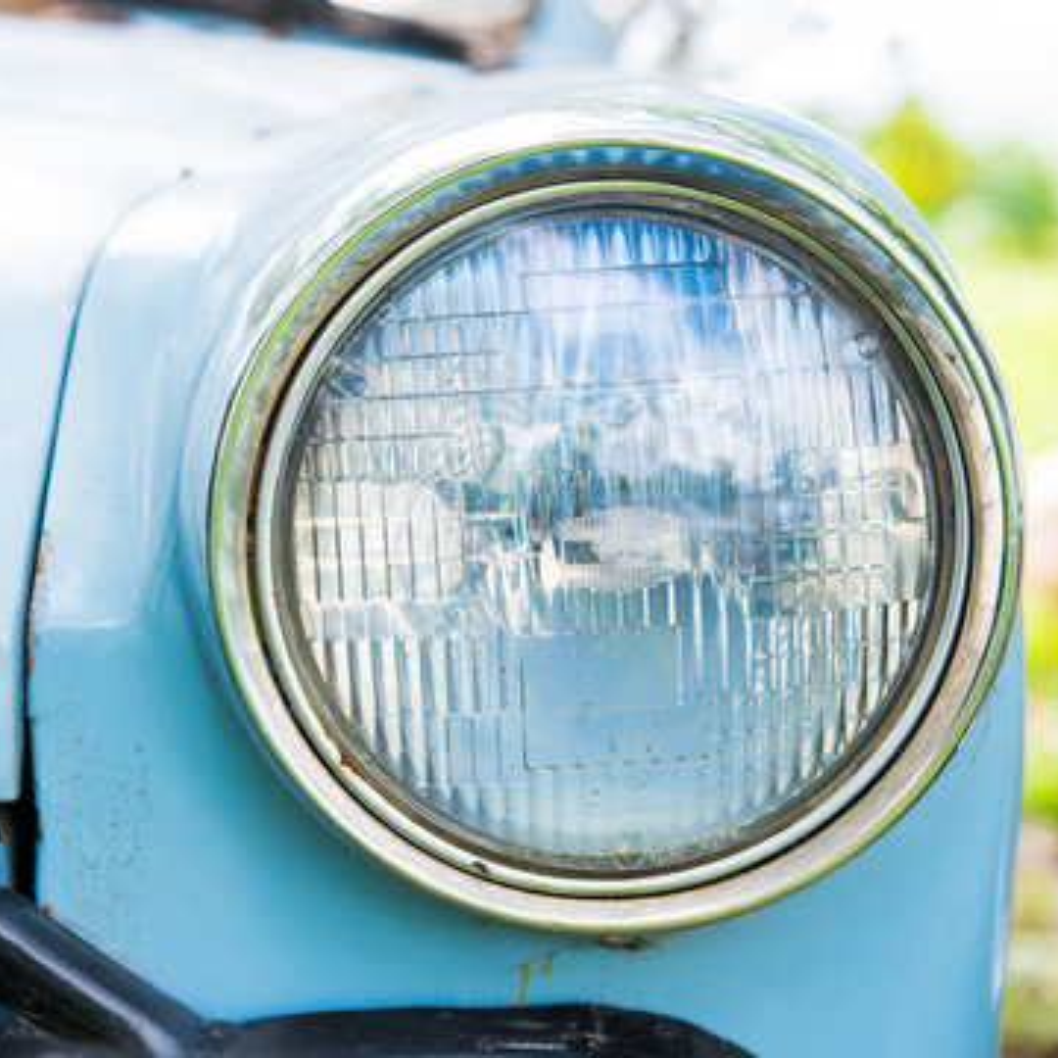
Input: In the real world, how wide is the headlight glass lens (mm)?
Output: 180
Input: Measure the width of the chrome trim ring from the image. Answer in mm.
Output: 205
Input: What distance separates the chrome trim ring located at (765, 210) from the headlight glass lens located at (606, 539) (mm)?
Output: 92
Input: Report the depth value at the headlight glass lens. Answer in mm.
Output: 623
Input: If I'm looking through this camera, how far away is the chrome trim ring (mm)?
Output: 621
